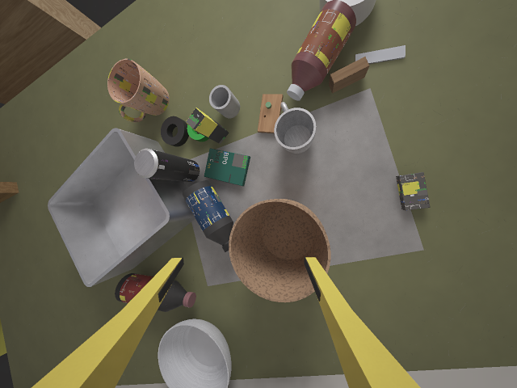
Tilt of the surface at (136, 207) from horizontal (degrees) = 0
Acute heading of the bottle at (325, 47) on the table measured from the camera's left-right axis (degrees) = 58
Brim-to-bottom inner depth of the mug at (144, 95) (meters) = 0.084
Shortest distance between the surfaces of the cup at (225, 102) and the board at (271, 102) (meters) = 0.051
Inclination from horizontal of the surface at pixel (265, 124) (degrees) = 0
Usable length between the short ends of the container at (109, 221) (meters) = 0.273
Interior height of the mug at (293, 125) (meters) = 0.061
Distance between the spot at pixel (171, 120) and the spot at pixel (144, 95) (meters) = 0.070
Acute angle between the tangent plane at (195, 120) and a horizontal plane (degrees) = 1
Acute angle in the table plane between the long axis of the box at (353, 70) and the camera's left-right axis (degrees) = 21
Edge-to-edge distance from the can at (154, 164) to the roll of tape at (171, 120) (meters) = 0.043
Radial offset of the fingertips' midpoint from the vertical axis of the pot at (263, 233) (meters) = 0.037
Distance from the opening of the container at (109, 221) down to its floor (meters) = 0.093
